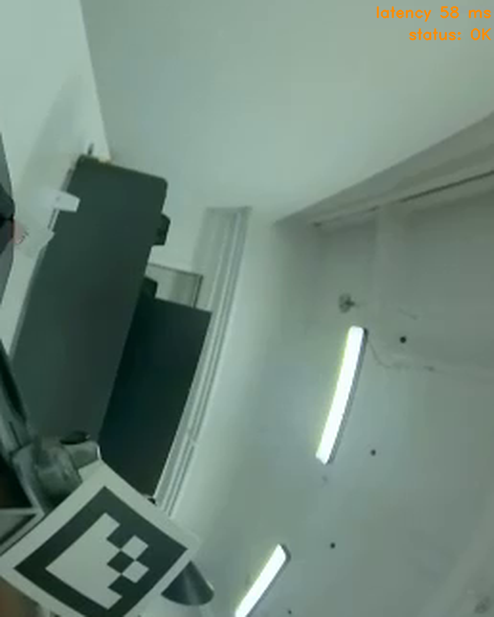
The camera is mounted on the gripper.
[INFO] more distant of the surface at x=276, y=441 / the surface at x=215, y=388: surface at x=276, y=441
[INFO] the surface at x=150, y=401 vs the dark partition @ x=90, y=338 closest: dark partition @ x=90, y=338
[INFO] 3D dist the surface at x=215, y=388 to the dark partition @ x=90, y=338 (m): 2.9
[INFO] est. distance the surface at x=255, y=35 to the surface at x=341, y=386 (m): 2.6
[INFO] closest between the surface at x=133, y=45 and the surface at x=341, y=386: surface at x=133, y=45
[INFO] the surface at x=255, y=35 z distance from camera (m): 0.9
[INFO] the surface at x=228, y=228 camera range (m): 3.7
